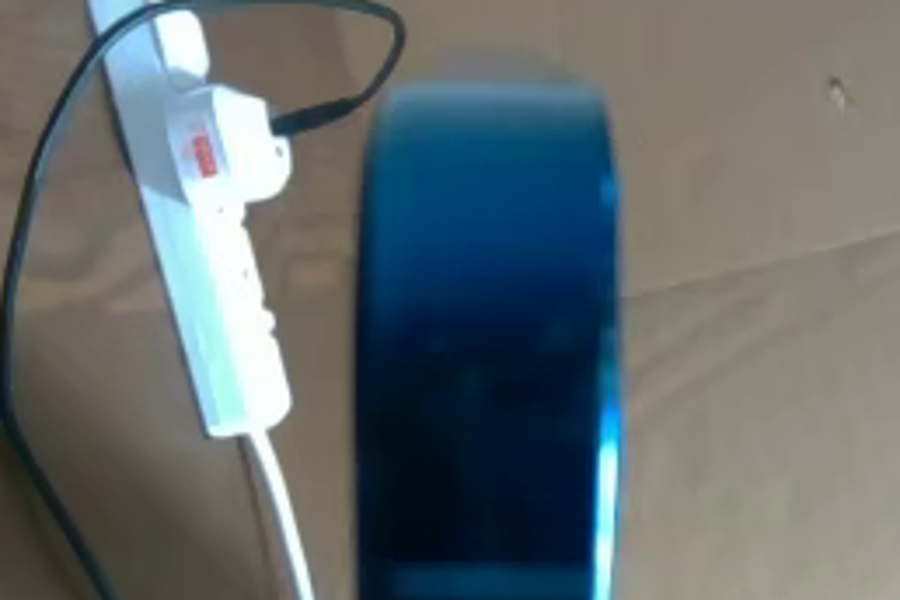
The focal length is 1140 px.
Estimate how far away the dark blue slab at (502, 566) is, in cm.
5.5
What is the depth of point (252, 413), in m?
0.527
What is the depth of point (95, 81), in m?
0.492
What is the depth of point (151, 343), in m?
0.494
